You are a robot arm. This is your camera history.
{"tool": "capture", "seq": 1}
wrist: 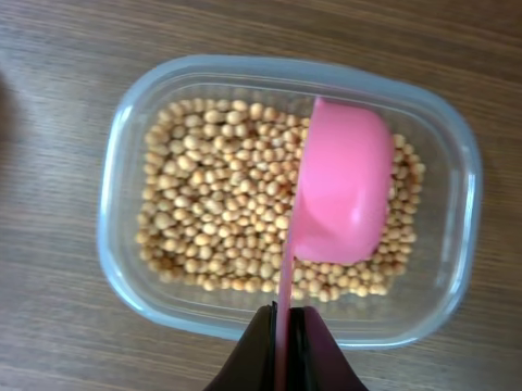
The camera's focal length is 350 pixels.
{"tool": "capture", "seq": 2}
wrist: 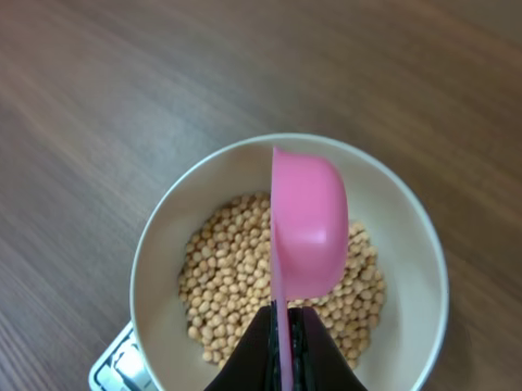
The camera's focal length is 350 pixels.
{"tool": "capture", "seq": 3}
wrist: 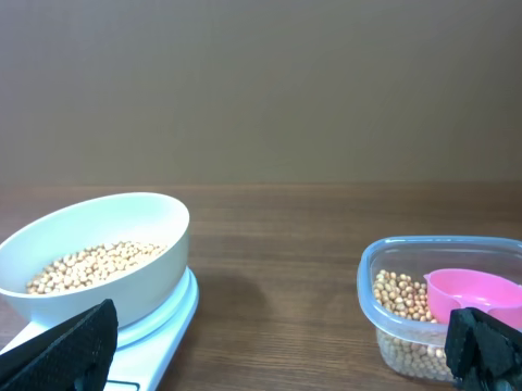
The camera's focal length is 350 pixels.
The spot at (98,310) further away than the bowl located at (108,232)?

No.

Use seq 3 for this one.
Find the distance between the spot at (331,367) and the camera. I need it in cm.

29.0 cm.

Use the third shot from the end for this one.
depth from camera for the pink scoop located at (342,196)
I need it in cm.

13.3 cm.

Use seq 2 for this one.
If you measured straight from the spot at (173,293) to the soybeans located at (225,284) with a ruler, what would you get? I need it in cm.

3.3 cm.

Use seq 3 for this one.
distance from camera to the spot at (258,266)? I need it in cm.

42.9 cm.

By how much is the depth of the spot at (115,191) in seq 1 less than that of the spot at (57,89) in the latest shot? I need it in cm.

50.9 cm.

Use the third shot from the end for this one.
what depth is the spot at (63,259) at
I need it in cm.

22.3 cm.

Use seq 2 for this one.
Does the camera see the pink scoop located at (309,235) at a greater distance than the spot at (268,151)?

No.

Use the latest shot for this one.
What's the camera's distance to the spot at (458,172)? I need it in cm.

56.9 cm.

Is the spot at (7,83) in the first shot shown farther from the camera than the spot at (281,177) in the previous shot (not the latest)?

Yes.

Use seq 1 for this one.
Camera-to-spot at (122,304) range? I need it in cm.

22.3 cm.

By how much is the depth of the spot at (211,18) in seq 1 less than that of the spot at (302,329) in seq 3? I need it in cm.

11.3 cm.

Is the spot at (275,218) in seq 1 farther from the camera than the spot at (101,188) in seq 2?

No.

